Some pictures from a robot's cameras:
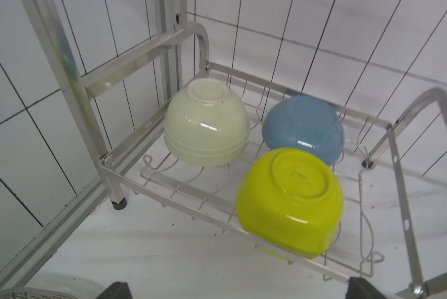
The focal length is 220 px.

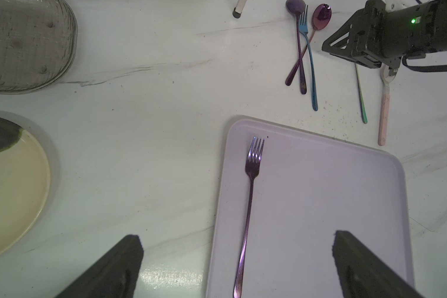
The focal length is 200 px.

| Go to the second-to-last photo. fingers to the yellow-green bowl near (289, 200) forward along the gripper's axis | 96 millimetres |
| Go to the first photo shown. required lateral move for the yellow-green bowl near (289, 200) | right |
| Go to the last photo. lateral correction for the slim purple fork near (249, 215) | right |
